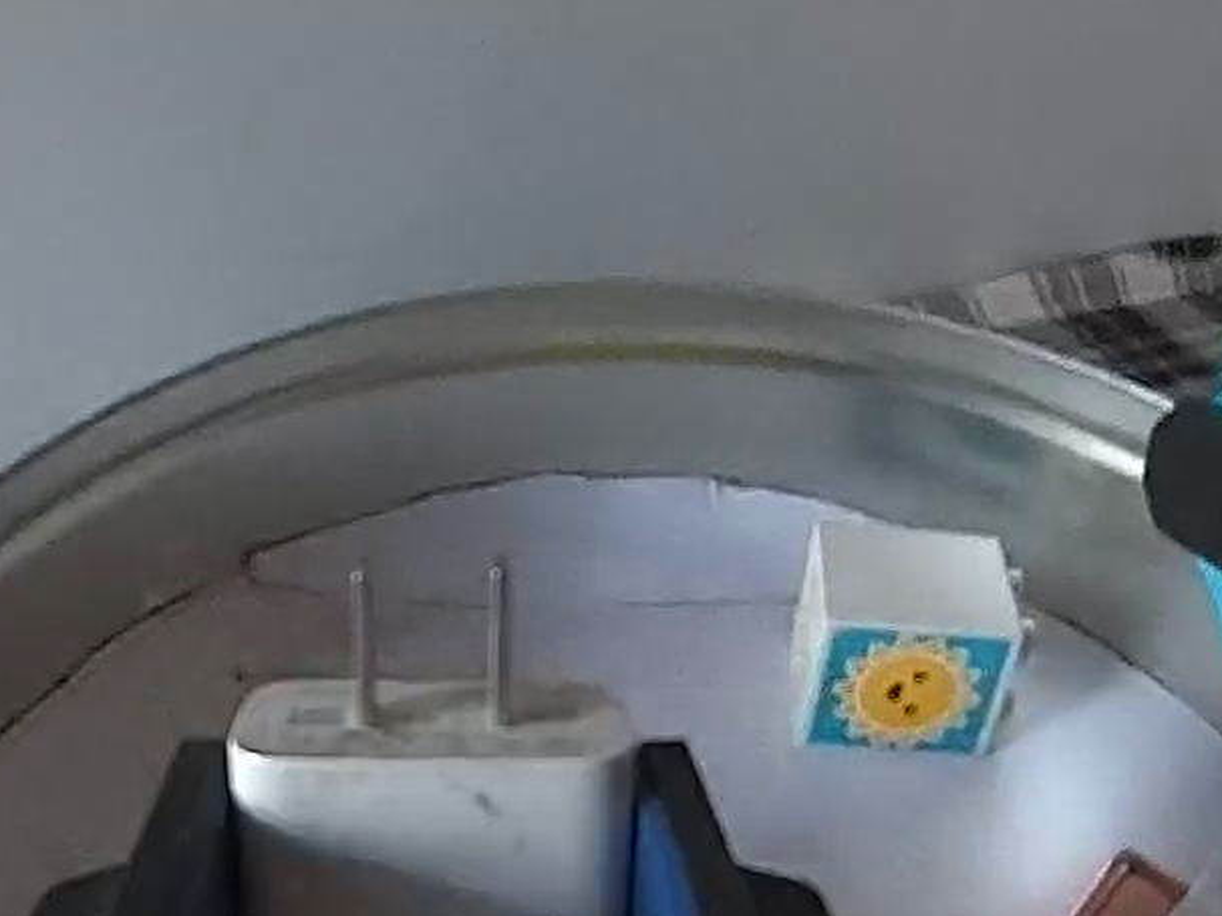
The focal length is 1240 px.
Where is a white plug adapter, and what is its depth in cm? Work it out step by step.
Pixel: (437, 838)
Opposite edges: (240, 865), (627, 865)
Size in the image = 627 − 240 = 387 px
Actual size ≈ 3.5 cm
Distance = focal length × actual size ÷ size in the image = 1240 × 3.5 ÷ 387 = 11.2 cm
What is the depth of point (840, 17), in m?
0.303
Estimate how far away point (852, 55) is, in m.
0.311
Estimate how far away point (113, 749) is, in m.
0.214
